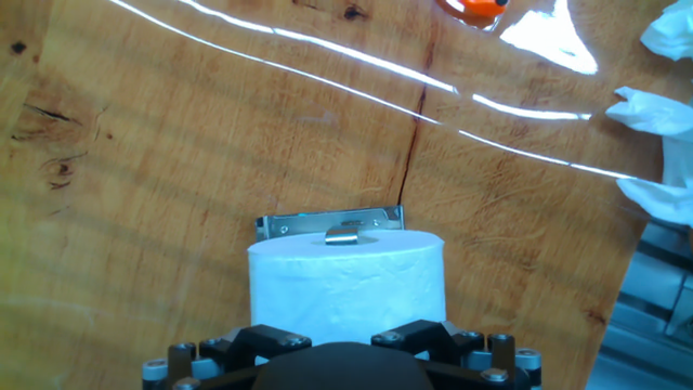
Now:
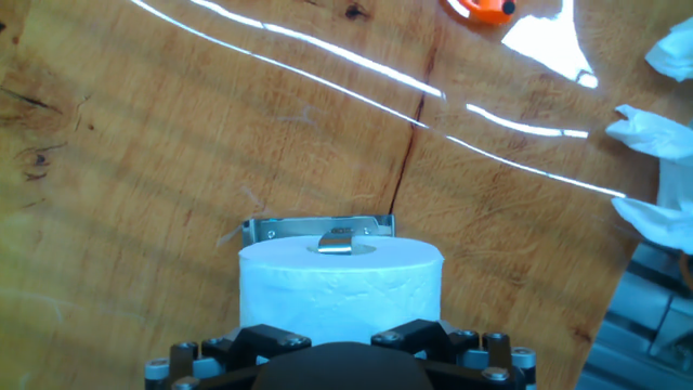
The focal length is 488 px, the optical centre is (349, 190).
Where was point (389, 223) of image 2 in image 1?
[397, 215]
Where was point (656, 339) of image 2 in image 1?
[672, 319]
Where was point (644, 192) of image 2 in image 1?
[649, 171]
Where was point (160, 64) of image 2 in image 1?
[172, 73]
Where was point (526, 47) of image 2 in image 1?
[524, 38]
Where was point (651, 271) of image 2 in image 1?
[662, 251]
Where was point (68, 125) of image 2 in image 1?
[88, 135]
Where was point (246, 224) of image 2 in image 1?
[260, 221]
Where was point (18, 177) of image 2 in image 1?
[44, 186]
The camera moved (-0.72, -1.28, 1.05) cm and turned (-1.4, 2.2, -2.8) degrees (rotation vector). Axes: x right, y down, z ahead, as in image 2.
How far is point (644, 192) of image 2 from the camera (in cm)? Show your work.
Same point in image 1: (649, 171)
Lens distortion: small
Corrected for the turn = (649, 171) rotated by (1.4, -2.2, 2.8) degrees = (625, 174)
Disparity in x = 625 − 644 = -19 px
Pixels from centre = 625 − 349 = 276 px
Depth = (focal length × move right − pixels from centre × move ahead) / disparity = (488 × (-0.72) − 276 × 1.05) / (-19) = (-351.36 − 289.8) / (-19) = -641.16 / (-19) = 33.7 cm
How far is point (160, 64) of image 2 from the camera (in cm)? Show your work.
Same point in image 1: (172, 73)
Lens distortion: small
Corrected for the turn = (172, 73) rotated by (1.4, -2.2, 2.8) degrees = (156, 49)
Disparity in y = 49 − 64 = -15 px
Pixels from centre = 49 − 190 = -141 px
Depth = (focal length × move down − pixels from centre × move ahead) / disparity = (488 × (-1.28) − (-141) × 1.05) / (-15) = (-624.64 − (-148.05)) / (-15) = -476.59 / (-15) = 31.8 cm
